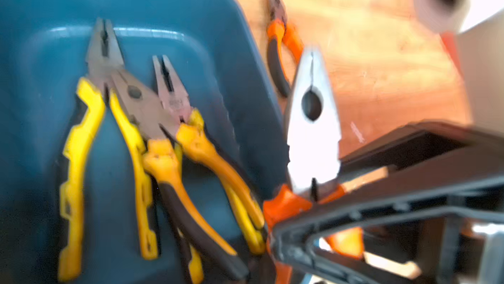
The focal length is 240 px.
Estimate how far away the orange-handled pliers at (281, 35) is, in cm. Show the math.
Physical span ≈ 3.7 cm
Opposite edges: (267, 35), (298, 35)
Apparent span = 298 - 267 = 31 px
Distance from the camera = focal length · physical span / apparent span = 240 · 3.7 / 31 = 28.6 cm
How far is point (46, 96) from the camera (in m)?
0.166
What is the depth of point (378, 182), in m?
0.093
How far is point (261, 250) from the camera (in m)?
0.188
